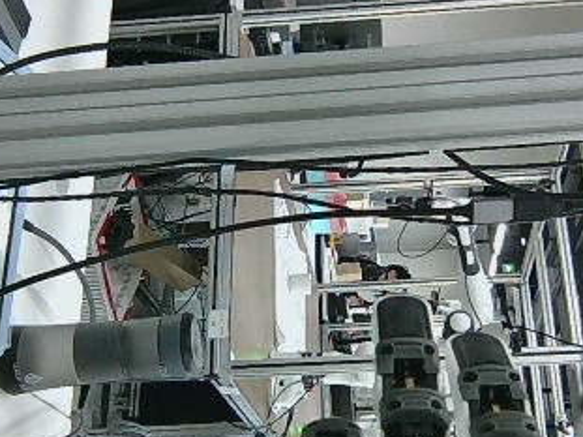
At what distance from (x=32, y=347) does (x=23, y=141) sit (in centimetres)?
48.3

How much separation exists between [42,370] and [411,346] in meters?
0.809

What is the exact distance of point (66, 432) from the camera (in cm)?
112.7

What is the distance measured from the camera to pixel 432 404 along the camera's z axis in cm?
21.3

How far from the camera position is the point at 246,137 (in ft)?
1.718

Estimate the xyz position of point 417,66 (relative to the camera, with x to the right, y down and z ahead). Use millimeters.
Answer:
(75, -91, 523)

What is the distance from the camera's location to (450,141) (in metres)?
0.517

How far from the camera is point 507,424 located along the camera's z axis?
21.0cm

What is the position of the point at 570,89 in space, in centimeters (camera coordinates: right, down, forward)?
(16.3, -7.5, 50.4)

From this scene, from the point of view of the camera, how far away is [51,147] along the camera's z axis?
53.6 cm

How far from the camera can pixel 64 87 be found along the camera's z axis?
1.803 ft

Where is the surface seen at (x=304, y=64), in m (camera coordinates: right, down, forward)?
(0.008, -0.094, 0.536)

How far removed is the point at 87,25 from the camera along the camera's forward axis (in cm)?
133.5

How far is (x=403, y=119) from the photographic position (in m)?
0.511

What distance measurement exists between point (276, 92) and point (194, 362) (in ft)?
1.671

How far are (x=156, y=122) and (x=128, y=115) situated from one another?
0.059ft
